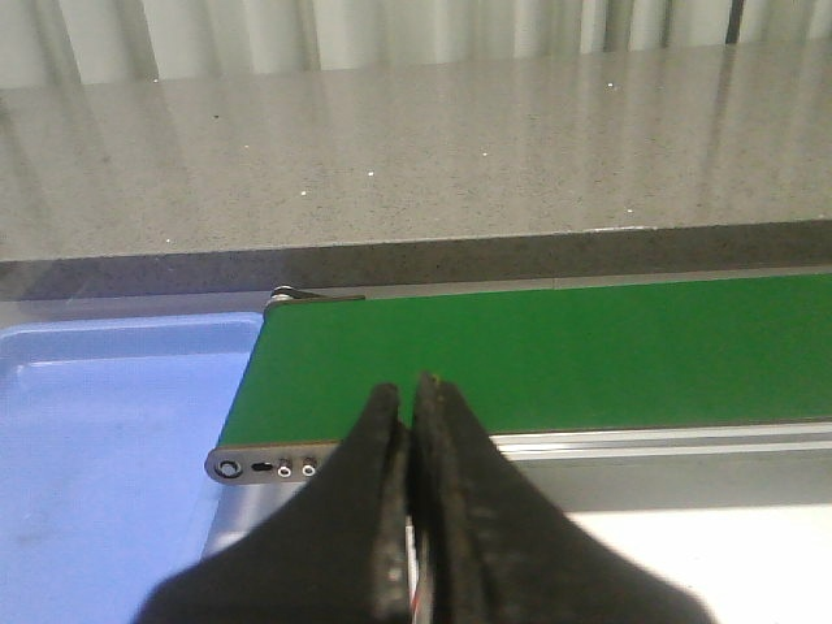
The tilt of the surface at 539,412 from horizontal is 1 deg.
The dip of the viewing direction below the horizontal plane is 34 deg.
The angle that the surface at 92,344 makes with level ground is 81 deg.
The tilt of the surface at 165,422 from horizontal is 2 deg.
